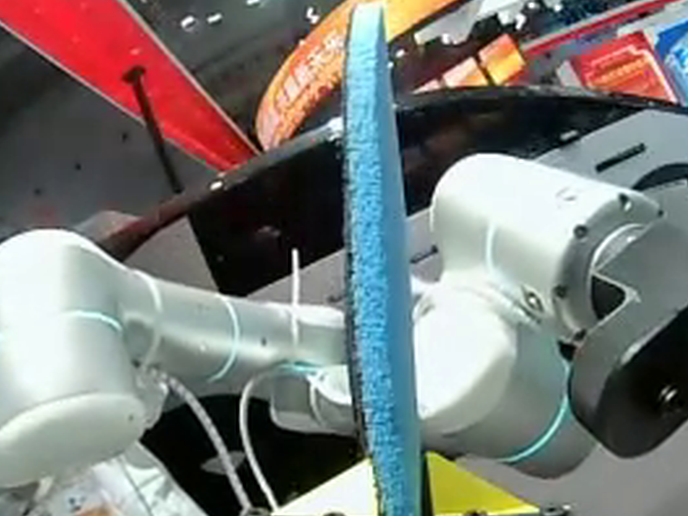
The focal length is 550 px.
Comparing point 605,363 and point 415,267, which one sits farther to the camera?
point 415,267

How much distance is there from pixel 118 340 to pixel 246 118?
7.232m

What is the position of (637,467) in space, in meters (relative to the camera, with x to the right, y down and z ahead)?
(0.382, 0.280, 0.619)

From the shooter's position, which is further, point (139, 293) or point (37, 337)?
point (139, 293)

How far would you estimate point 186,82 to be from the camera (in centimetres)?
661.7

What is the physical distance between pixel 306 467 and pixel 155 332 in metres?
2.259

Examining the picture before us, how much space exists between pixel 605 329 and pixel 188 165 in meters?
7.006

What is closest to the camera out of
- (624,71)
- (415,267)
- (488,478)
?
(488,478)

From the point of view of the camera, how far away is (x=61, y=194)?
19.539 ft

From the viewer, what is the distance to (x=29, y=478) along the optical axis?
14.26 inches

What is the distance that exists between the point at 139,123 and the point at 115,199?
106.3cm

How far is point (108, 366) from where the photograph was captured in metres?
0.390

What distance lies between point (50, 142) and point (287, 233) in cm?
487.0

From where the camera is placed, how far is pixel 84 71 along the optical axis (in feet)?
18.448

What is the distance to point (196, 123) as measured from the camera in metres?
6.717

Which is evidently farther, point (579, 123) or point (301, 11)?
point (301, 11)

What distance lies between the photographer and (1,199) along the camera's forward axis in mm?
5698

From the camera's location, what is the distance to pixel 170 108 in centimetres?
654.8

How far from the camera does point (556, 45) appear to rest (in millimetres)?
6555

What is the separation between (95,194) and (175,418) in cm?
432.4

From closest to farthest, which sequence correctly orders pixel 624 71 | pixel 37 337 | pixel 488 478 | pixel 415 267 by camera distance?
pixel 37 337
pixel 488 478
pixel 415 267
pixel 624 71

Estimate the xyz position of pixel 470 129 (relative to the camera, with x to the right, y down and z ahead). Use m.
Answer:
(0.633, -0.657, 2.699)

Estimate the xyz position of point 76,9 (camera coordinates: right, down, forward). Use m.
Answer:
(-2.870, -2.587, 4.925)
